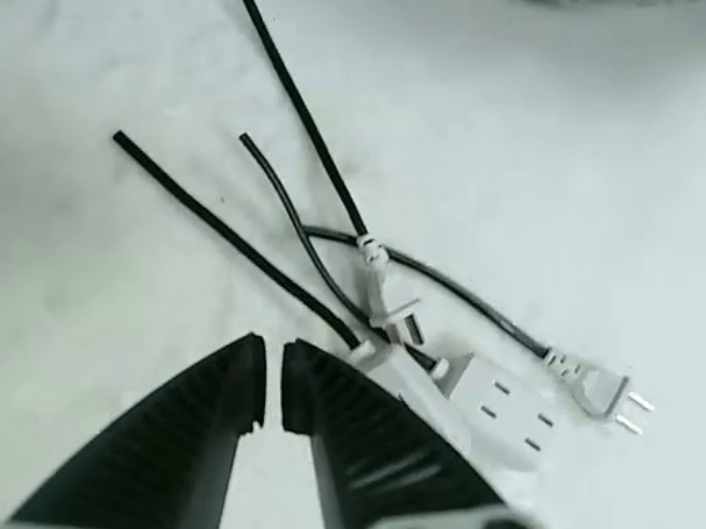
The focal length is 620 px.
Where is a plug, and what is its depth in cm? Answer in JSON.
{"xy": [601, 392], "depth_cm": 27.9}
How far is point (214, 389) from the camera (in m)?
0.112
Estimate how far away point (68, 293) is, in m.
0.240
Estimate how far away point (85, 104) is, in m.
0.259
